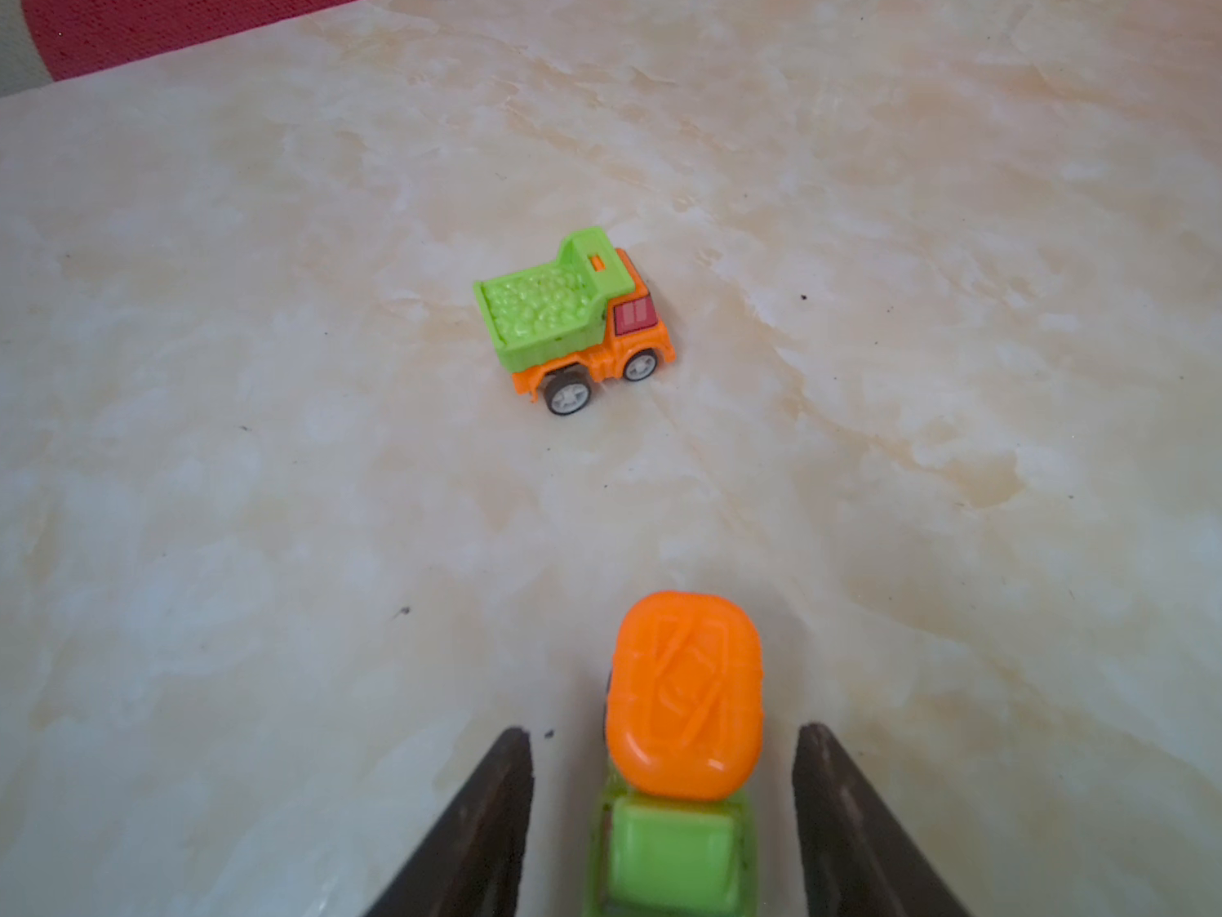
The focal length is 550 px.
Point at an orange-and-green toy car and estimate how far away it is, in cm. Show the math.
Pixel: (575, 323)
Opposite edges: (500, 360), (646, 287)
Span in the image = √((646 - 500)² + (360 - 287)²) = 163 px
Physical span ≈ 4.2 cm
Distance = focal length · physical span / span in the image = 550 · 4.2 / 163 = 14.2 cm
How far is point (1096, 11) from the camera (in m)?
0.279
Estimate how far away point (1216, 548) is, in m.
0.135
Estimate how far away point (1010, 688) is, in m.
0.119
